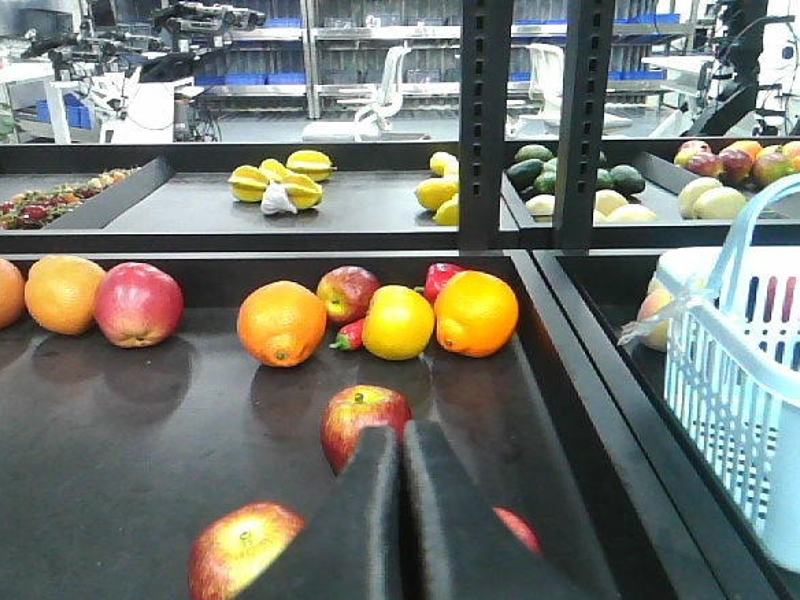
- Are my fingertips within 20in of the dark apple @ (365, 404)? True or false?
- True
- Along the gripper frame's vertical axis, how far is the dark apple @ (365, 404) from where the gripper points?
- 19.2cm down
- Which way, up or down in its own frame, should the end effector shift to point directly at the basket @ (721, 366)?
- Down
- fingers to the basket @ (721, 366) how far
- 44.5cm
